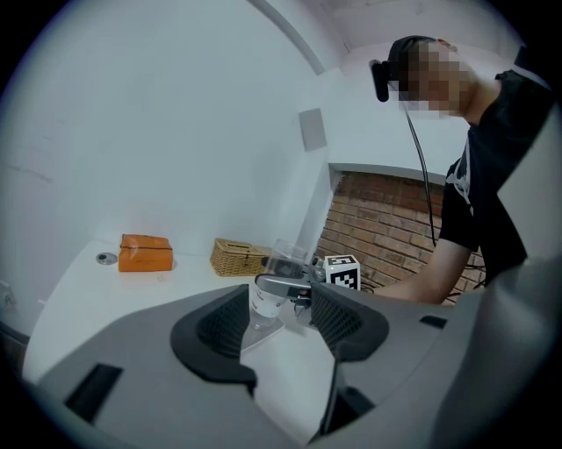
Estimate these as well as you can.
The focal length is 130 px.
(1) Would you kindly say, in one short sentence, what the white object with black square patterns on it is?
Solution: It is a cube with printed visual markers.
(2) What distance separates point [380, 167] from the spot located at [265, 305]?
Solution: 28.8 in
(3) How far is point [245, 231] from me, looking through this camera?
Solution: 24.5 in
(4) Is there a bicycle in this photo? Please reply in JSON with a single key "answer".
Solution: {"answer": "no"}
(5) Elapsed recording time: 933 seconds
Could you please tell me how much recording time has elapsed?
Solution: 933 seconds
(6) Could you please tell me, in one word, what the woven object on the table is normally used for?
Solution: Storage
